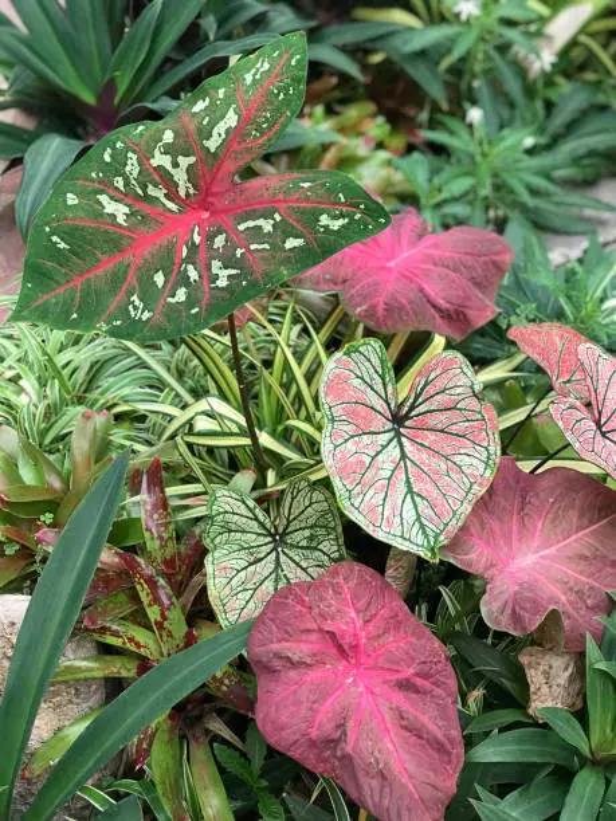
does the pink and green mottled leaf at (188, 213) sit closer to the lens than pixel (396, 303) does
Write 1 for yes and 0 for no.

1

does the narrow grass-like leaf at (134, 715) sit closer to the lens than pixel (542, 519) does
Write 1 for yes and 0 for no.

1

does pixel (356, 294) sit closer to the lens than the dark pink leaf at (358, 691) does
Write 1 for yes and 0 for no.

0

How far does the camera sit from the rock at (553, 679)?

About 106.1 cm.

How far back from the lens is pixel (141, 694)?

About 95.5 cm.

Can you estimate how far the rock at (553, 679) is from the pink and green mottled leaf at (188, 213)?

About 48.2 cm.

